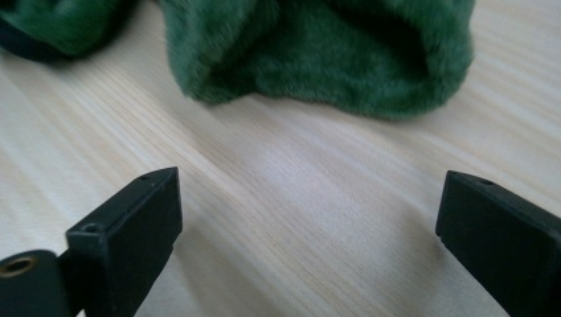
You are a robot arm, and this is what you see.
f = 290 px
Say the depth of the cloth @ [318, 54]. 5.1 in.
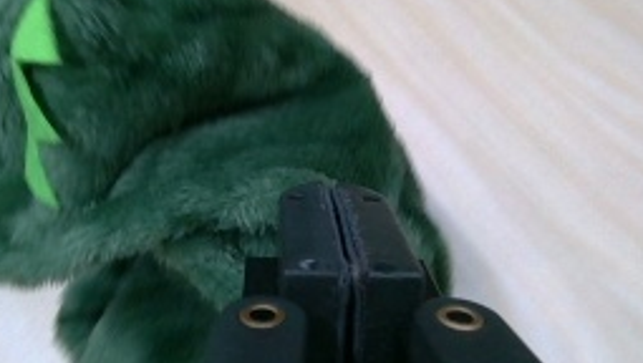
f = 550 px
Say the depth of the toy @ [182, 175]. 4.9 in.
